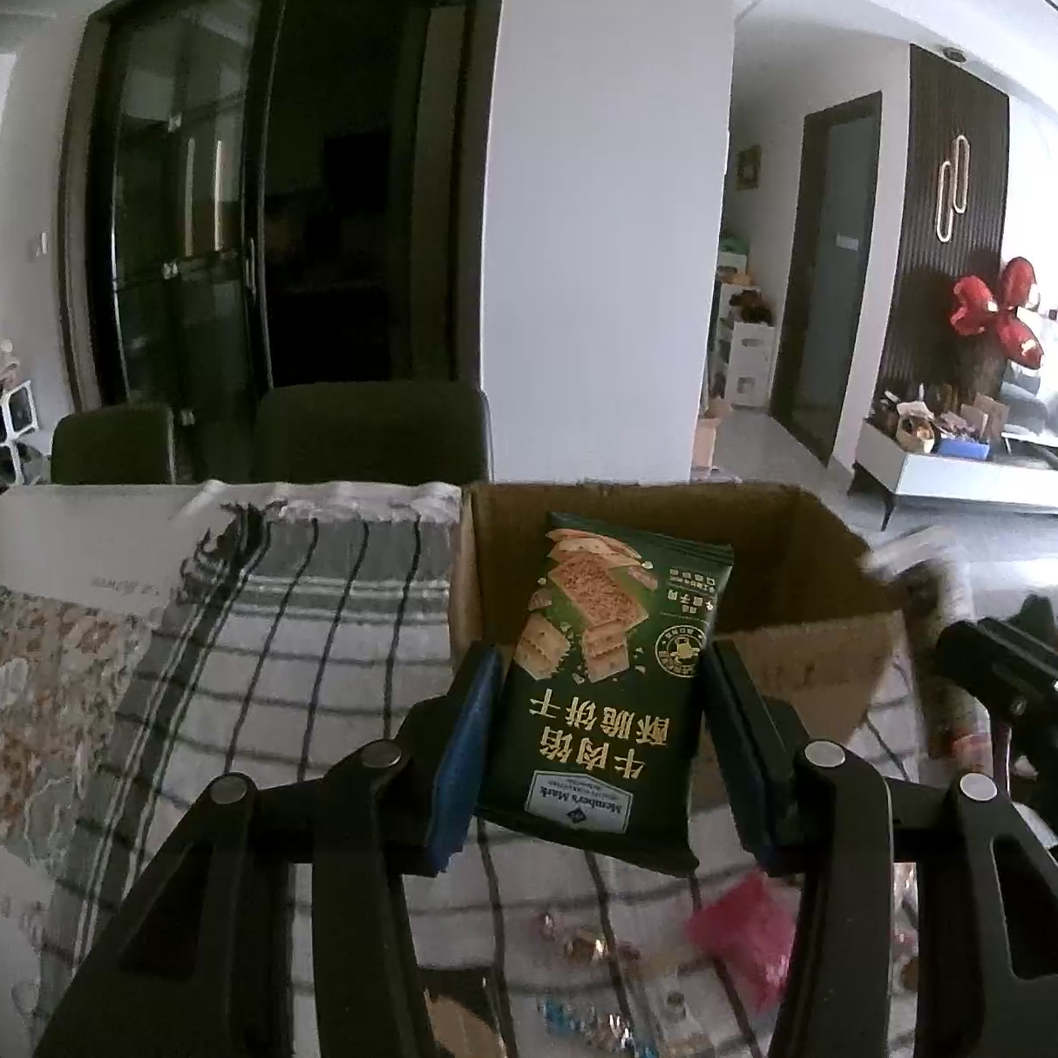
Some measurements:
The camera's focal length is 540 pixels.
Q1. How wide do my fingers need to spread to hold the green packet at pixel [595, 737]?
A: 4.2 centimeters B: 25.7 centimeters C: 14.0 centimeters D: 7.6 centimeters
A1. A

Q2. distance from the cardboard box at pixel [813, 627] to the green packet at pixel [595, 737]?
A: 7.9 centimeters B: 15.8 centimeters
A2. B

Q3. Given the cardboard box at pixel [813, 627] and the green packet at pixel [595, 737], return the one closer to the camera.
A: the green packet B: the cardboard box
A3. A

